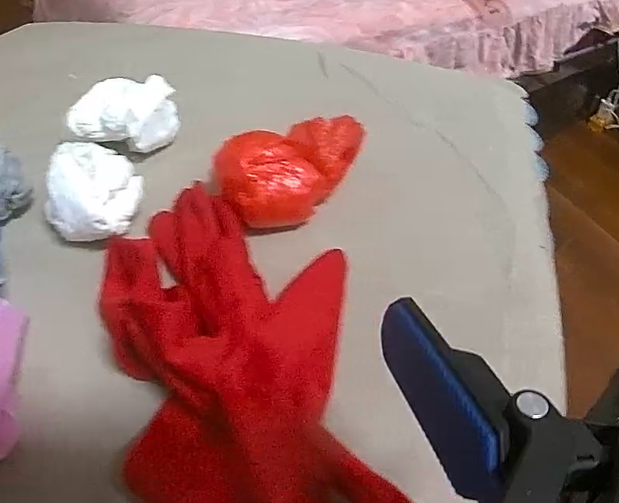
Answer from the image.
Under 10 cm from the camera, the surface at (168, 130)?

nope

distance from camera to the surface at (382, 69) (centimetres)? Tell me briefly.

The range from the camera to the surface at (382, 69) is 40 cm.

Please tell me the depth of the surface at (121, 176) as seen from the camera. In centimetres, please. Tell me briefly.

The estimated depth of the surface at (121, 176) from the camera is 23 cm.

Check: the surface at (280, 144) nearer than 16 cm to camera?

nope

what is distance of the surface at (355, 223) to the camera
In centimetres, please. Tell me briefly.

The estimated depth of the surface at (355, 223) from the camera is 26 cm.

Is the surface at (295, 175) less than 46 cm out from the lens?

yep

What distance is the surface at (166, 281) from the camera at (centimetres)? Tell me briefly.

The distance from the camera to the surface at (166, 281) is 22 cm.

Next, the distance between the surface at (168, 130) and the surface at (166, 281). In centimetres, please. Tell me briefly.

Straight-line distance, the surface at (168, 130) to the surface at (166, 281): 11 cm.

